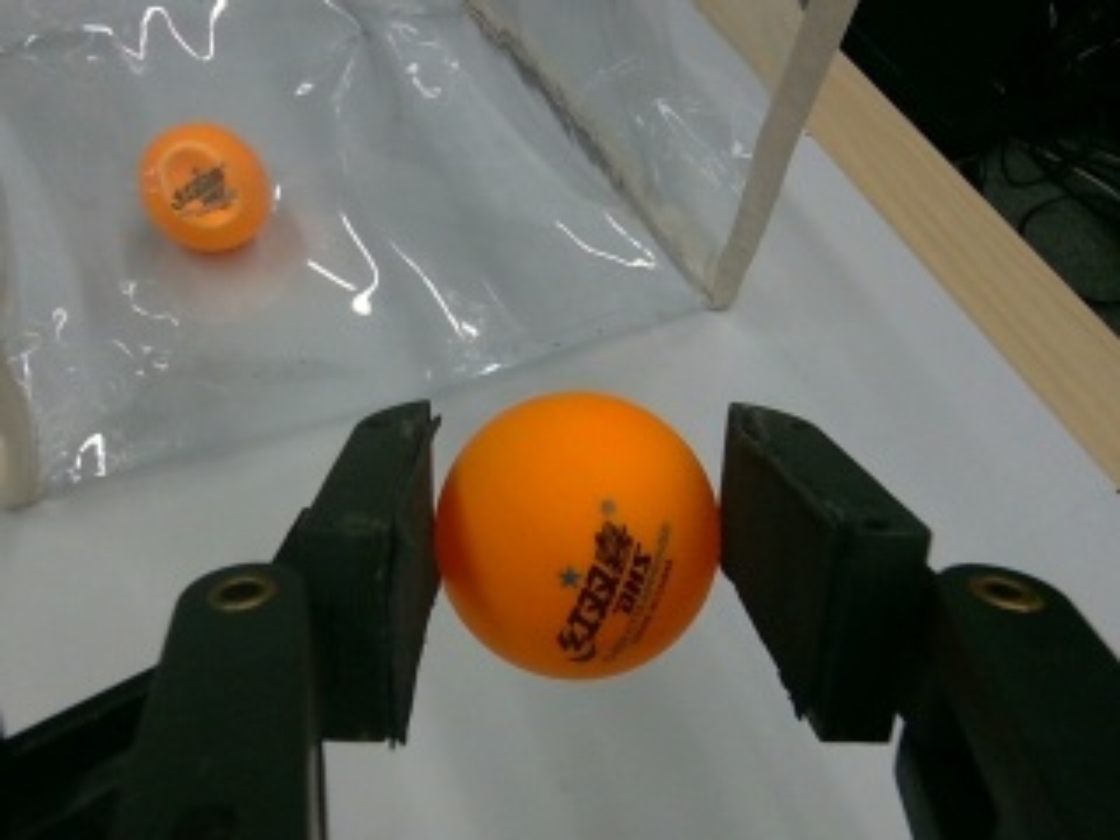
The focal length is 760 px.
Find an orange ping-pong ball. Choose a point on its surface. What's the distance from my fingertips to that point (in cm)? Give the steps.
Where the fingertips would meet: at (576, 463), depth ≈ 11.2 cm
Orange ping-pong ball: at (204, 183), depth ≈ 23.8 cm
Ahead = object depth − fingertip depth = 23.8 − 11.2 = 12.6 cm
Right of the fingertips ≈ -10.7 cm
Down from the fingertips ≈ -8.0 cm
Distance = √(ahead² + right² + down²) = √(12.6² + (-10.7)² + (-8.0)²) = 18.4 cm
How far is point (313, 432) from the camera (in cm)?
23.4
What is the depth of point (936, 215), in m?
0.373
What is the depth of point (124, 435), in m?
0.223
